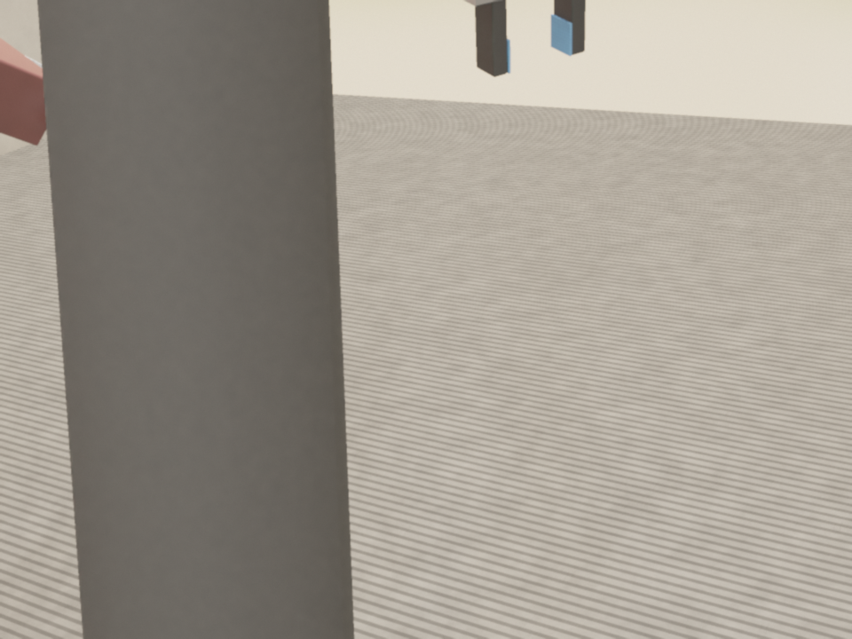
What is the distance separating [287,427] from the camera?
270 mm

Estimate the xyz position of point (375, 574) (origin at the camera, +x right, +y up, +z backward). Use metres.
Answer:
(-0.081, -0.414, -2.217)

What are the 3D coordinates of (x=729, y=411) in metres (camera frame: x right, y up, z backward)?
(0.590, -0.178, -2.651)

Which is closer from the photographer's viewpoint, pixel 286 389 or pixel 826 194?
pixel 286 389

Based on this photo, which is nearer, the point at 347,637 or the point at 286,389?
the point at 286,389

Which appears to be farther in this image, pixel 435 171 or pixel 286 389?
pixel 435 171

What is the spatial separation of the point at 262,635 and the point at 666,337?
9.191 feet

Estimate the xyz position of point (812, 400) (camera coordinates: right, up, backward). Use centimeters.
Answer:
(75.3, -15.8, -266.2)

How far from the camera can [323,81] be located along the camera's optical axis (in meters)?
0.275

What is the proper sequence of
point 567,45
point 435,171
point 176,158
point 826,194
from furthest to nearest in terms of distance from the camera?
1. point 435,171
2. point 826,194
3. point 567,45
4. point 176,158

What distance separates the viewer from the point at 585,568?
85.76 inches

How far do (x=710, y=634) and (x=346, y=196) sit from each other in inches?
100.06

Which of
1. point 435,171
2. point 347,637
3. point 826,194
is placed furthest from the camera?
point 435,171

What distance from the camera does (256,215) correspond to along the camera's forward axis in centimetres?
26.1

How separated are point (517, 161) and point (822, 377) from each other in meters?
1.923

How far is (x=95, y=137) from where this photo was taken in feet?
0.845

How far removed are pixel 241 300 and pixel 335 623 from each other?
0.241ft

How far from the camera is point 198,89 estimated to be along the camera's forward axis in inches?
9.97

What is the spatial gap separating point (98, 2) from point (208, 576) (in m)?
0.111

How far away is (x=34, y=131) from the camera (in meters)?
0.612

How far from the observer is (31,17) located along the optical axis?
209.69 inches

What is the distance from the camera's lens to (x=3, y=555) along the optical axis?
2.385 meters

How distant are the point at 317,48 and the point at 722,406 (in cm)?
249.0
